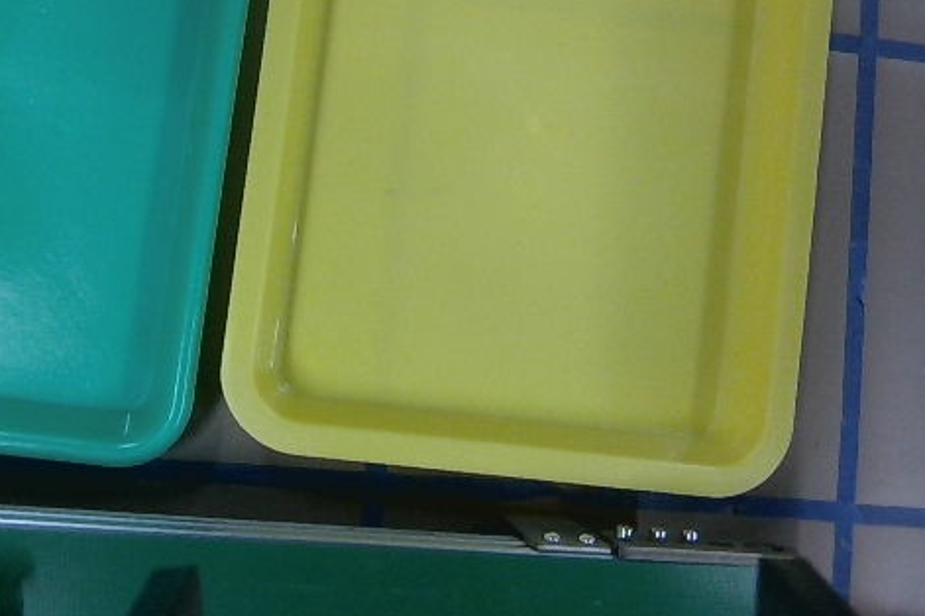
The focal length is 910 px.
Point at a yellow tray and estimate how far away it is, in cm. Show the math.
Pixel: (525, 232)
Edge pixels: (261, 96), (816, 152)
Apparent size = sqrt((816 - 261)^2 + (152 - 96)^2) = 558 px
Actual size ≈ 26.0 cm
Depth = focal length * actual size / apparent size = 910 * 26.0 / 558 = 42.4 cm
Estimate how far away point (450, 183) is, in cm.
43.8
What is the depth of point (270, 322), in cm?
41.2
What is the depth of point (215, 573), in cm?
35.4
